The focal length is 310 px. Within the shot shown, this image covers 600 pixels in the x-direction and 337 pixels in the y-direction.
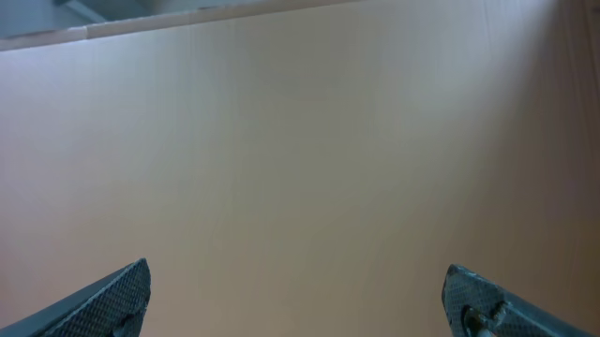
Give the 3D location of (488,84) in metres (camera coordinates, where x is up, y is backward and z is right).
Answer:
(0.167, -0.604, 0.385)

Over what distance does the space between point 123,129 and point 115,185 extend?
131 mm

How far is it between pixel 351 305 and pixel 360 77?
473mm

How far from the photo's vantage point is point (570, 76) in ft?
1.924

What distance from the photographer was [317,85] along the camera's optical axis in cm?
64.8

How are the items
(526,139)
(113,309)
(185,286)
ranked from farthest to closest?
(185,286) > (526,139) > (113,309)

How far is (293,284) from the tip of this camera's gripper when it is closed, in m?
0.580

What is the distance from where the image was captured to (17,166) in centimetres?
73.0

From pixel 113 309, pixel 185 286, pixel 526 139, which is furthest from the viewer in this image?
pixel 185 286

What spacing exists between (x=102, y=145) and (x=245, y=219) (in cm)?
38.3

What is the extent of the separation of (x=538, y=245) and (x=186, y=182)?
2.386 ft

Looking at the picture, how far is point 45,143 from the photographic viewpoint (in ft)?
2.377

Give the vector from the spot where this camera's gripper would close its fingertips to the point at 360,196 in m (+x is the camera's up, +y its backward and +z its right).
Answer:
(-0.023, -0.530, 0.131)

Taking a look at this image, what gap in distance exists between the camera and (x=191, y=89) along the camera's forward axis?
0.685 meters

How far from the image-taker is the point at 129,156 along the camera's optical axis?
69.6 centimetres

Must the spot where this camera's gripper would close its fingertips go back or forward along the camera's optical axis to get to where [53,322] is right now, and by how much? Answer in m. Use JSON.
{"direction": "back", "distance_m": 0.036}

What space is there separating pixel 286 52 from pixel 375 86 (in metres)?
0.205

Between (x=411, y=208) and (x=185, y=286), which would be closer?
(x=411, y=208)

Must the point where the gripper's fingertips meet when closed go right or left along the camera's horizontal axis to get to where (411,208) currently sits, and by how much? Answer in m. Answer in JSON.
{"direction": "right", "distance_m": 0.230}

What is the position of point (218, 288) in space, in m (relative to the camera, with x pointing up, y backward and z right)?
(-0.263, -0.657, -0.169)

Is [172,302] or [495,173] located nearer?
[495,173]

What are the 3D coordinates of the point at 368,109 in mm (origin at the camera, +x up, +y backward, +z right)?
(122, -631, 149)

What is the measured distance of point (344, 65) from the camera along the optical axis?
0.643 metres

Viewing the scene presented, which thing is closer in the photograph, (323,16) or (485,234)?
(485,234)

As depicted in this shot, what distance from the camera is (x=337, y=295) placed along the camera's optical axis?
0.623m

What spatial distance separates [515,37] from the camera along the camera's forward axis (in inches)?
23.72

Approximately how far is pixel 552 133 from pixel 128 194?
2.942 ft
